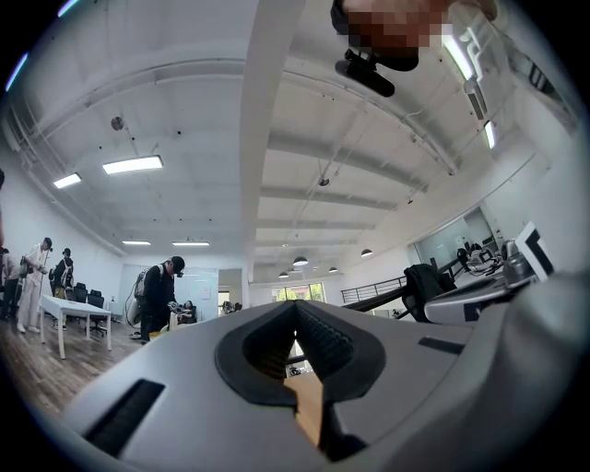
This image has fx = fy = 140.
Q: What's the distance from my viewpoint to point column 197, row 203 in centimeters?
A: 346 centimetres, roughly.
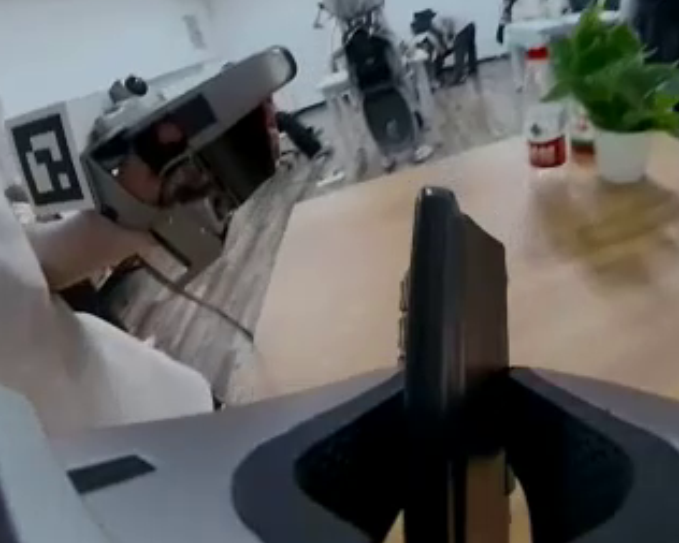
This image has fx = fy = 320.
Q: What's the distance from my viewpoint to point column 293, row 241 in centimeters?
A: 69 centimetres, roughly.
